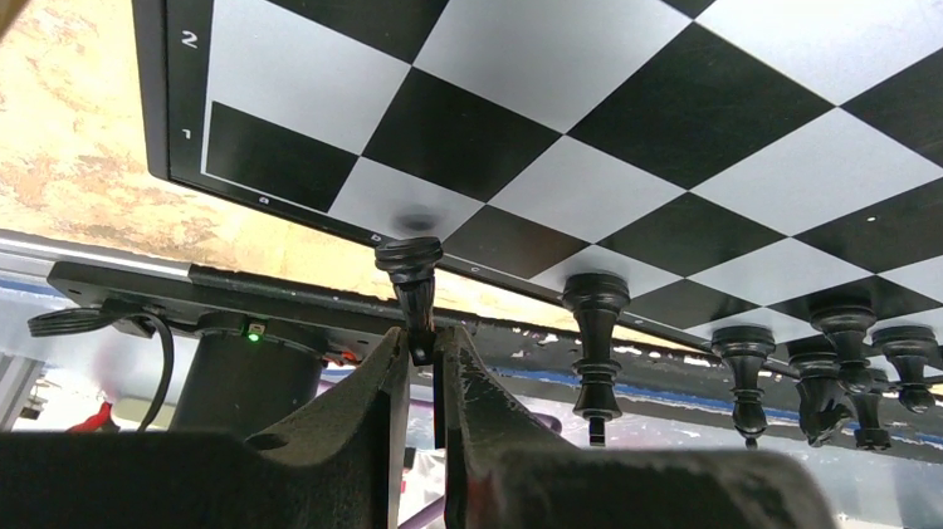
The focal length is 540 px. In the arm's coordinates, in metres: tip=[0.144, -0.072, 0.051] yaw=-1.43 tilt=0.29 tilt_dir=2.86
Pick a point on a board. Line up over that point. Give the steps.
Board: pixel (675, 113)
Going straight down, the gripper lands at: (443, 257)
Error right in the image ≈ 0.041 m
Error up in the image ≈ 0.071 m
Image right, in the arm's axes = (cos(yaw), sin(yaw)) = (cos(-1.43), sin(-1.43)) = (0.140, -0.990)
Image up, in the arm's axes = (-sin(yaw), cos(yaw)) = (0.990, 0.140)
Move = error right * image right + error up * image up = 0.041 * (0.140, -0.990) + 0.071 * (0.990, 0.140) = (0.076, -0.031) m
Goal = tip + move = (0.144, -0.072) + (0.076, -0.031) = (0.220, -0.103) m
Distance to move = sqrt(0.076^2 + (-0.031)^2) = 0.082 m
Already lined up (within 0.02 m)? 0.082 >= 0.02, so no
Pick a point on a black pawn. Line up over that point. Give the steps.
Black pawn: pixel (742, 343)
Going straight down, the gripper lands at: (443, 257)
Error right in the image ≈ 0.098 m
Error up in the image ≈ -0.026 m
Image right, in the arm's axes = (cos(yaw), sin(yaw)) = (cos(-1.43), sin(-1.43)) = (0.140, -0.990)
Image up, in the arm's axes = (-sin(yaw), cos(yaw)) = (0.990, 0.140)
Move = error right * image right + error up * image up = 0.098 * (0.140, -0.990) + (-0.026) * (0.990, 0.140) = (-0.012, -0.101) m
Goal = tip + move = (0.144, -0.072) + (-0.012, -0.101) = (0.132, -0.173) m
Distance to move = sqrt((-0.012)^2 + (-0.101)^2) = 0.102 m
Already lined up (within 0.02 m)? 0.102 >= 0.02, so no
